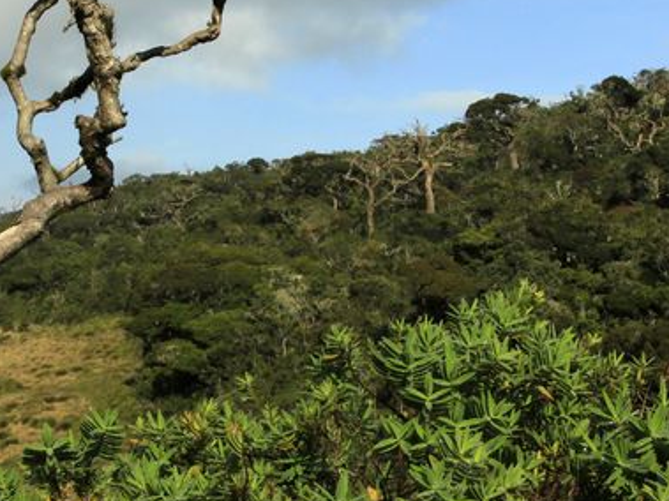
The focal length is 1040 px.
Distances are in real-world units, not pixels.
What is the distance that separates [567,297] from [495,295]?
28.2 m

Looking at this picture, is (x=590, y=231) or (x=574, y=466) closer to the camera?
(x=574, y=466)

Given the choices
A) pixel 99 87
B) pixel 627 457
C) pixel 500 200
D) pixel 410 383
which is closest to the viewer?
pixel 627 457

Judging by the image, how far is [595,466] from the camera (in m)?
3.93

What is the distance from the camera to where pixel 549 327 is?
16.7 feet

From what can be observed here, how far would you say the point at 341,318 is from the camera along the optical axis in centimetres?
3033

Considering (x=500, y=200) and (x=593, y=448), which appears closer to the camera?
(x=593, y=448)

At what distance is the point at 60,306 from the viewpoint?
136 ft

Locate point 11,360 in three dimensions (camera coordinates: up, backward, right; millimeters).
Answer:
(-3868, -35783, -11280)

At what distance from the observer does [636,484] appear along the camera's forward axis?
3.71 metres

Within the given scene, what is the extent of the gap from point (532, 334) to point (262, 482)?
1.43 metres

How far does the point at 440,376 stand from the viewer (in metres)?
4.57

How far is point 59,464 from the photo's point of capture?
480 cm

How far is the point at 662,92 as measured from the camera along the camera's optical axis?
62279 millimetres

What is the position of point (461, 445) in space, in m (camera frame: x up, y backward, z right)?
(-0.74, -3.91, 0.48)

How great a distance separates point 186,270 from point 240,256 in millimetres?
3303

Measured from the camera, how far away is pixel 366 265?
1457 inches

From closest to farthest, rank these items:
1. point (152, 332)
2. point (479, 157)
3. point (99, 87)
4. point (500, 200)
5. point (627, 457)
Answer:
point (627, 457) < point (99, 87) < point (152, 332) < point (500, 200) < point (479, 157)

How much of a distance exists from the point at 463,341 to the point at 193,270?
3011 cm

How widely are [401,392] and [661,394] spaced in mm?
1096

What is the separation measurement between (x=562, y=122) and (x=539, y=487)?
2322 inches

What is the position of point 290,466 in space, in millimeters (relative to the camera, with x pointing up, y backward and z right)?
(-1033, -4910, -212)

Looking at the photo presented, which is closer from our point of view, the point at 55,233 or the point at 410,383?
the point at 410,383
